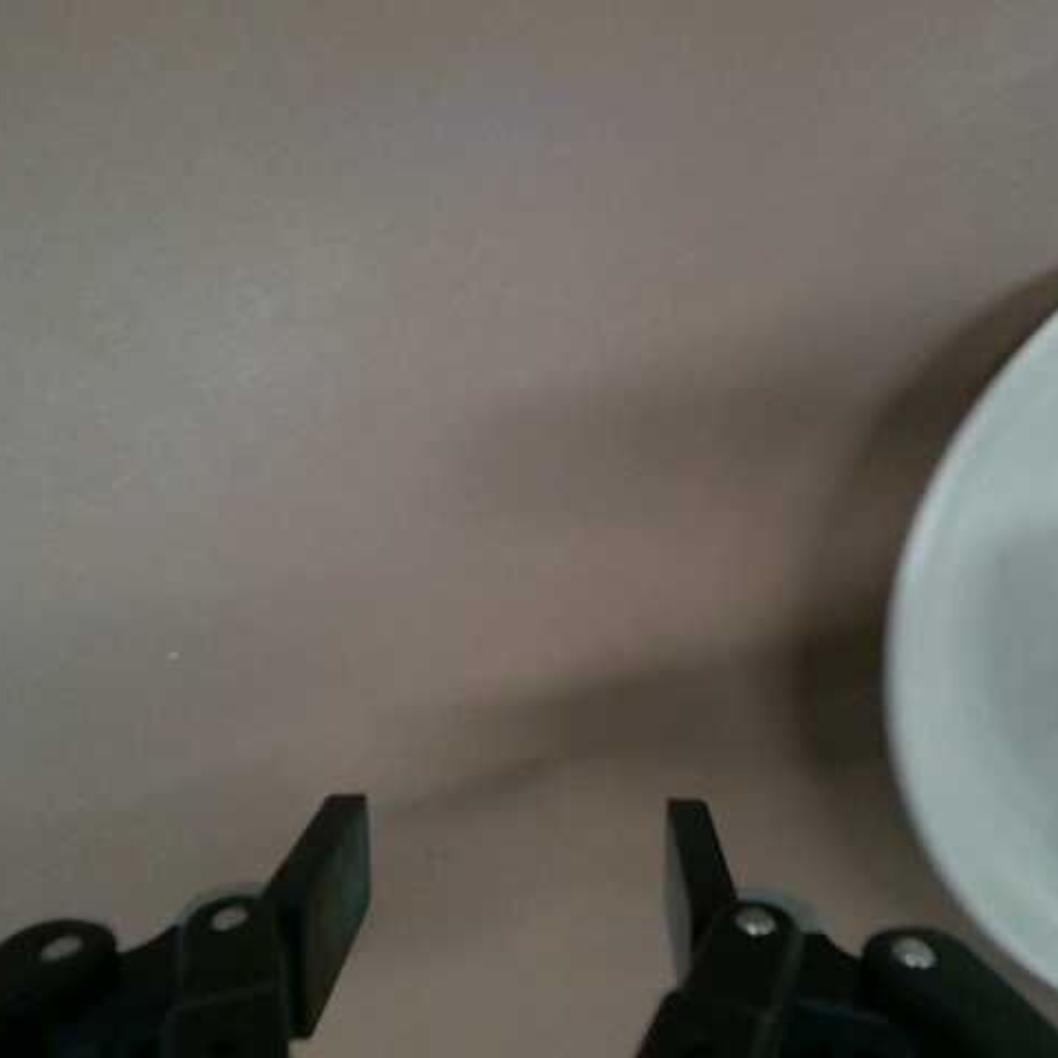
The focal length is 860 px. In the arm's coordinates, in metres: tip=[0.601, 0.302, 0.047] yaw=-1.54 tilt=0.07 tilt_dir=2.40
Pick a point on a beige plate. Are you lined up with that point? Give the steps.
Beige plate: pixel (929, 640)
Spot straight below the gripper: (542, 733)
Offset right in the picture ≈ 0.090 m
Offset up in the picture ≈ 0.028 m
Picture right, in the arm's axes = (cos(yaw), sin(yaw)) = (cos(-1.54), sin(-1.54)) = (0.031, -1.000)
Picture up, in the arm's axes = (-sin(yaw), cos(yaw)) = (1.000, 0.031)
Move = offset right · picture right + offset up · picture up = 0.090 · (0.031, -1.000) + 0.028 · (1.000, 0.031) = (0.031, -0.089) m
New position = tip + move = (0.601, 0.302) + (0.031, -0.089) = (0.632, 0.213) m
Length of the move = √(0.031² + (-0.089)²) = 0.094 m
Lined up (within 0.02 m)? 0.094 ≥ 0.02, so no
